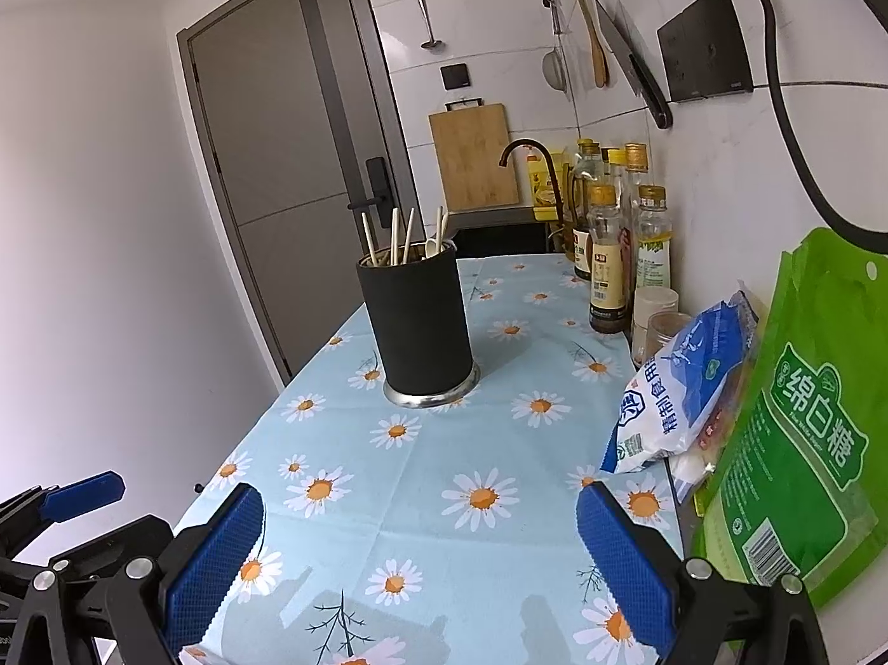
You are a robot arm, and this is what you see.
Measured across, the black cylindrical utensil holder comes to 100 millimeters.
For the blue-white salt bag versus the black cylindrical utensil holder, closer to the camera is the blue-white salt bag.
